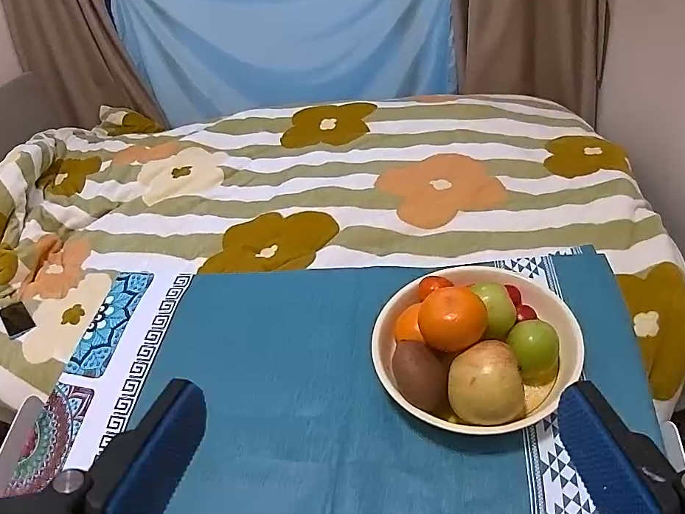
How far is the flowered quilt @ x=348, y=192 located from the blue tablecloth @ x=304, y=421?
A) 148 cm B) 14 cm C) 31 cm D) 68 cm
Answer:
D
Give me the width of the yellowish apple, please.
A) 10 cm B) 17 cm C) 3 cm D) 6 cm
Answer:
D
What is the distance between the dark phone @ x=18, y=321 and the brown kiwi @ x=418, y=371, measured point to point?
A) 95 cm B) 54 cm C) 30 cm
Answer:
A
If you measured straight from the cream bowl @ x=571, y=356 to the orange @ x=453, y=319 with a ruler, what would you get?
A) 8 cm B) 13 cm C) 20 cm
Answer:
B
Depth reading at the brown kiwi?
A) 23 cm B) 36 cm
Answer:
B
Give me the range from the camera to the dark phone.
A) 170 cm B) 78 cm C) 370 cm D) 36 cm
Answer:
B
